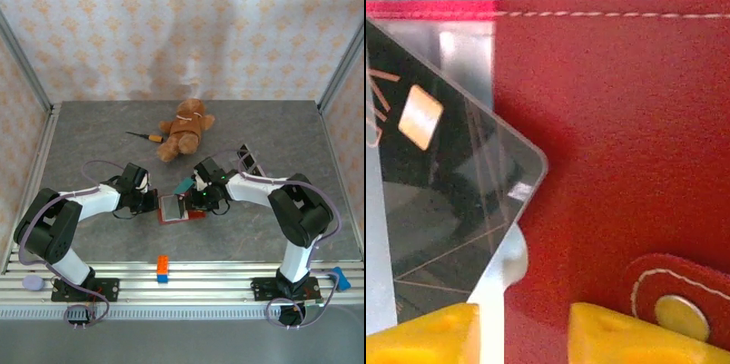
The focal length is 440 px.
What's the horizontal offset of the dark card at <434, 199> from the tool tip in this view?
19 mm to the left

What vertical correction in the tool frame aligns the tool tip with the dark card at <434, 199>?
26 mm up

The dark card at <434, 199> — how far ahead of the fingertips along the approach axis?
About 9 mm

